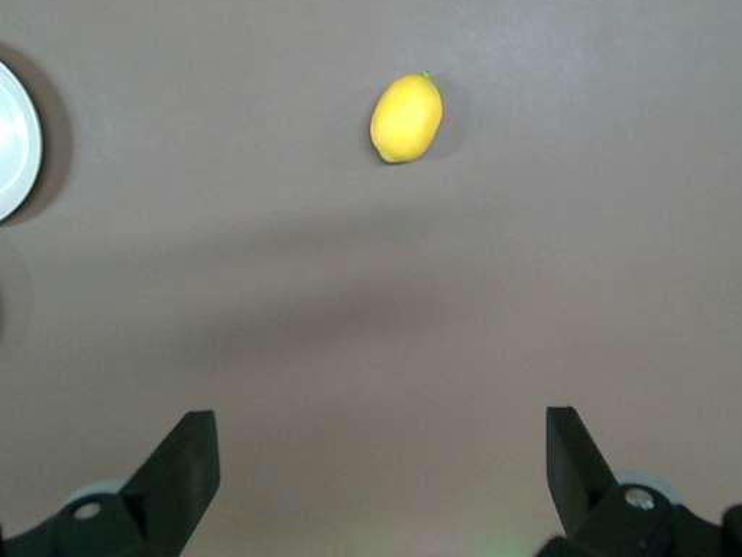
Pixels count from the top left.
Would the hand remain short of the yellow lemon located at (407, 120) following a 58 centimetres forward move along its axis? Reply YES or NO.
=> NO
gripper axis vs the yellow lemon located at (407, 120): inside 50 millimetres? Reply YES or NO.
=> NO
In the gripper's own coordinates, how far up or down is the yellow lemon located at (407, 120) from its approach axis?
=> up by 10.2 centimetres
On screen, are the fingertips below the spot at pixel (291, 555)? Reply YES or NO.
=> NO
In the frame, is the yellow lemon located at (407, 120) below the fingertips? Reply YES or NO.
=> NO
